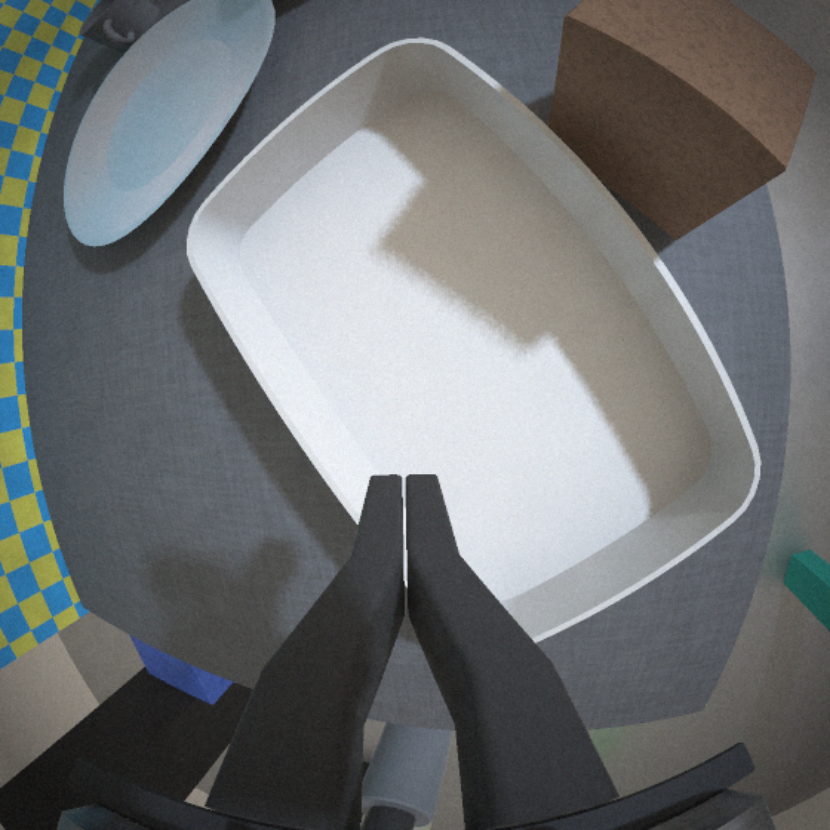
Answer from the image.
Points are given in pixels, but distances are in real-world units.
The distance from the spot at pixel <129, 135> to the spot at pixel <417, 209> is 12 inches.
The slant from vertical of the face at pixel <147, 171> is 90 deg.
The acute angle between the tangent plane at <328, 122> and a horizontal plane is 90 deg.
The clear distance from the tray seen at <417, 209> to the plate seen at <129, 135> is 2 inches.
